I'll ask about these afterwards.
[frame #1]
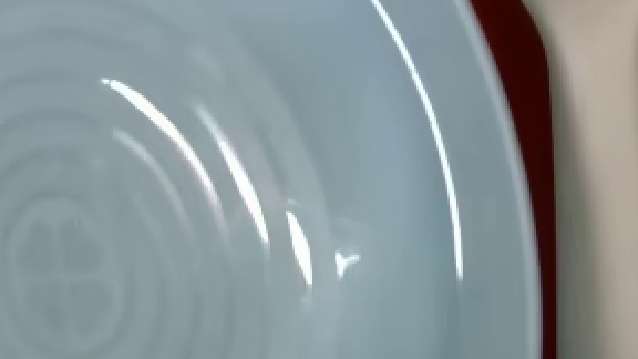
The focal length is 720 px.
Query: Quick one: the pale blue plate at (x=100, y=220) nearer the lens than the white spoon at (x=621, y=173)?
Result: No.
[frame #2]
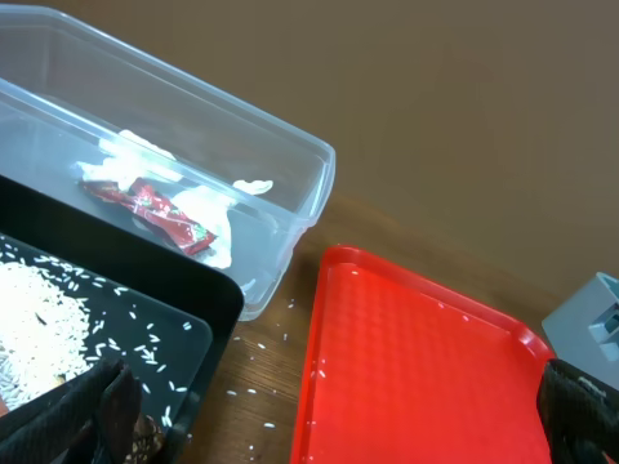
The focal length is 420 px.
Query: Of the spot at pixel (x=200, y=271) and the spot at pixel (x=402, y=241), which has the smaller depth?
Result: The spot at pixel (x=200, y=271).
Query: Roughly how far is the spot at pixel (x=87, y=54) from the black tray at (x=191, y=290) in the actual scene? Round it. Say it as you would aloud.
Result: Twenty-nine centimetres.
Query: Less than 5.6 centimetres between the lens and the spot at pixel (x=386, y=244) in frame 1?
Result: No.
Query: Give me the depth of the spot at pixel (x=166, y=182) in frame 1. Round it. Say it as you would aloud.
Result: Thirteen centimetres.
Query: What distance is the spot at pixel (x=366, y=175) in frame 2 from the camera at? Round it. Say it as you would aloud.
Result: Sixty-one centimetres.
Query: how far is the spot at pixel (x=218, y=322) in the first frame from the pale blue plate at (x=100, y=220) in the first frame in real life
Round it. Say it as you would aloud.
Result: Three centimetres.
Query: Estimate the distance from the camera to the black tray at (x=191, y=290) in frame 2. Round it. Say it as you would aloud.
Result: Thirty-two centimetres.
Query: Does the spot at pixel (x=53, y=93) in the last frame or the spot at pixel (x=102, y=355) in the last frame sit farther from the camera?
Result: The spot at pixel (x=53, y=93) in the last frame.
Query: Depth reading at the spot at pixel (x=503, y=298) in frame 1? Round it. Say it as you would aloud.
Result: Ten centimetres.
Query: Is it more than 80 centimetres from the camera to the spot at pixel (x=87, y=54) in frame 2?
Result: No.
